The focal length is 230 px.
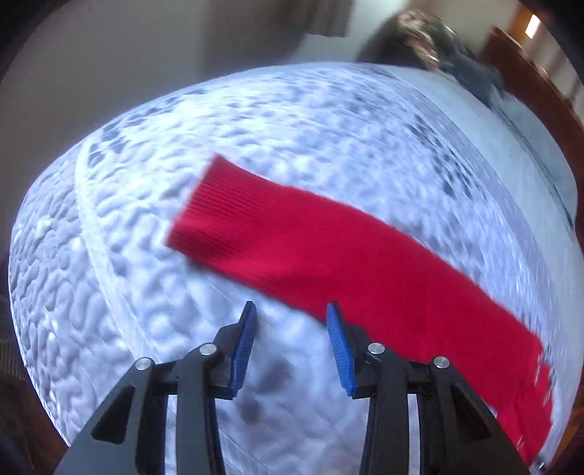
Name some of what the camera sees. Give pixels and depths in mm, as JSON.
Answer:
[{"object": "quilted grey-white bedspread", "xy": [128, 256], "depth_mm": 132}]

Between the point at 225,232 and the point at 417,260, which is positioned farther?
the point at 417,260

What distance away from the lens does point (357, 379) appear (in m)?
0.066

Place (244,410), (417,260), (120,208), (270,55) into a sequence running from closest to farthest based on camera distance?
(244,410) < (120,208) < (417,260) < (270,55)

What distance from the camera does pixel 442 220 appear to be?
0.225 meters

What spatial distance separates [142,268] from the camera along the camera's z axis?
0.132 m

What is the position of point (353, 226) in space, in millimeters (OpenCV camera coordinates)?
(51, -18, 181)

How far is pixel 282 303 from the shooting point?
14.8cm

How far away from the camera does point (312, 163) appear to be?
0.205 m

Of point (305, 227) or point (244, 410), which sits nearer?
point (244, 410)

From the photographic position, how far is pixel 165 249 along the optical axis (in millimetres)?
142

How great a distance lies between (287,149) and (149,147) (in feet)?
0.451

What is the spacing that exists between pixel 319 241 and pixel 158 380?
0.457 ft

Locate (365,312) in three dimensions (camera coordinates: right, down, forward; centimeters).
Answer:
(5.5, 4.7, 15.5)

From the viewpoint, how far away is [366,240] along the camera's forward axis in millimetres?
178

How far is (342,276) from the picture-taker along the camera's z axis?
16.2 cm

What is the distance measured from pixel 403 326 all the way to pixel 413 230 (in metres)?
0.101

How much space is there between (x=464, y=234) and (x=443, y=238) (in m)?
0.054
